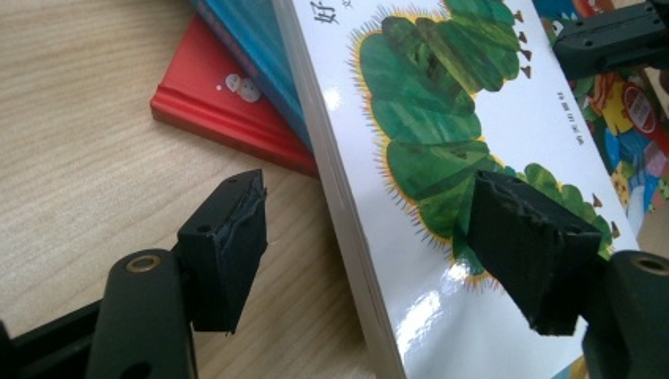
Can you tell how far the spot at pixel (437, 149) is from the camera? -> ~9.8 centimeters
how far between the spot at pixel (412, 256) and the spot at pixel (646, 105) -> ~22.9 centimeters
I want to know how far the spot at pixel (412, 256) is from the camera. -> ~8.5 centimeters
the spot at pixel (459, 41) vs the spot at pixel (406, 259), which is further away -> the spot at pixel (459, 41)
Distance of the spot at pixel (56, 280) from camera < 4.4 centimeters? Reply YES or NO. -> NO
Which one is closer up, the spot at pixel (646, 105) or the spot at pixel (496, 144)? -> the spot at pixel (496, 144)
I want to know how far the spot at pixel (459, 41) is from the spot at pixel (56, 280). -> ~15.8 centimeters
